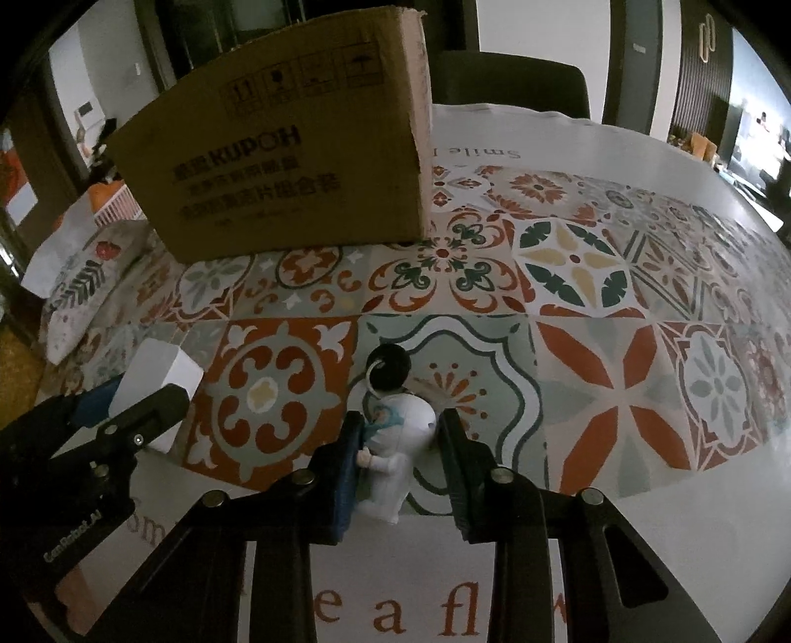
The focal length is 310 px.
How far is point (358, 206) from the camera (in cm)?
17.1
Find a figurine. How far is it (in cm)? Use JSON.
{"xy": [395, 445], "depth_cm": 10.1}
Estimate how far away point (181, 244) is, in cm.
20.3
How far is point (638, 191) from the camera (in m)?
0.227
